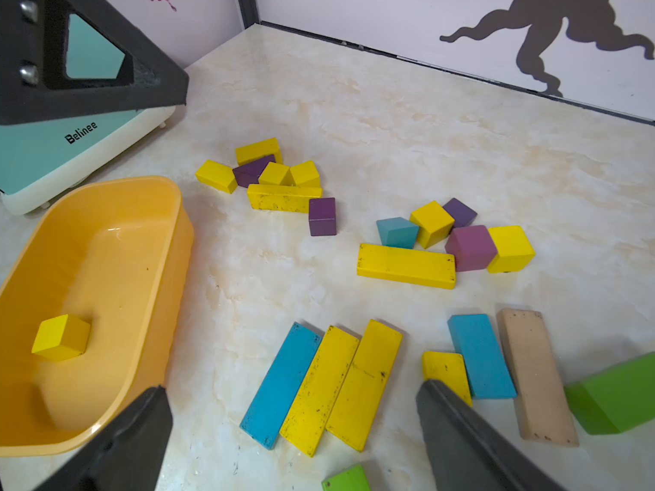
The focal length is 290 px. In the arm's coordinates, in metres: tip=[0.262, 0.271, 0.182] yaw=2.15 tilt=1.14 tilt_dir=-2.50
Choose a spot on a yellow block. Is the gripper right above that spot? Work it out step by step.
Yellow block: at (309, 413)
Going straight down, the gripper lands at: (325, 448)
Offset right in the picture ~ -0.011 m
Offset up in the picture ~ 0.020 m
Picture right, in the arm's axes = (cos(yaw), sin(yaw)) = (cos(2.15), sin(2.15)) = (-0.547, 0.837)
Picture up, in the arm's axes = (-sin(yaw), cos(yaw)) = (-0.837, -0.547)
Move = offset right * picture right + offset up * picture up = -0.011 * (-0.547, 0.837) + 0.020 * (-0.837, -0.547) = (-0.011, -0.020) m
Goal = tip + move = (0.262, 0.271) + (-0.011, -0.020) = (0.251, 0.251) m
Length of the move = sqrt((-0.011)**2 + (-0.020)**2) = 0.023 m
Lined up (within 0.02 m)? 0.023 >= 0.02, so no
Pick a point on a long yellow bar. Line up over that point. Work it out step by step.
Long yellow bar: at (417, 266)
Going straight down, the gripper lands at: (325, 448)
Offset right in the picture ~ 0.099 m
Offset up in the picture ~ 0.133 m
Picture right, in the arm's axes = (cos(yaw), sin(yaw)) = (cos(2.15), sin(2.15)) = (-0.547, 0.837)
Picture up, in the arm's axes = (-sin(yaw), cos(yaw)) = (-0.837, -0.547)
Move = offset right * picture right + offset up * picture up = 0.099 * (-0.547, 0.837) + 0.133 * (-0.837, -0.547) = (-0.165, 0.010) m
Goal = tip + move = (0.262, 0.271) + (-0.165, 0.010) = (0.097, 0.281) m
Length of the move = sqrt((-0.165)**2 + 0.010**2) = 0.165 m
Lined up before the move (within 0.02 m)? 0.165 >= 0.02, so no
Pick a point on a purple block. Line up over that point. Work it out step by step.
Purple block: at (469, 243)
Going straight down, the gripper lands at: (325, 448)
Offset right in the picture ~ 0.145 m
Offset up in the picture ~ 0.144 m
Picture right, in the arm's axes = (cos(yaw), sin(yaw)) = (cos(2.15), sin(2.15)) = (-0.547, 0.837)
Picture up, in the arm's axes = (-sin(yaw), cos(yaw)) = (-0.837, -0.547)
Move = offset right * picture right + offset up * picture up = 0.145 * (-0.547, 0.837) + 0.144 * (-0.837, -0.547) = (-0.200, 0.043) m
Goal = tip + move = (0.262, 0.271) + (-0.200, 0.043) = (0.062, 0.314) m
Length of the move = sqrt((-0.200)**2 + 0.043**2) = 0.205 m
Lined up before the move (within 0.02 m)? 0.205 >= 0.02, so no
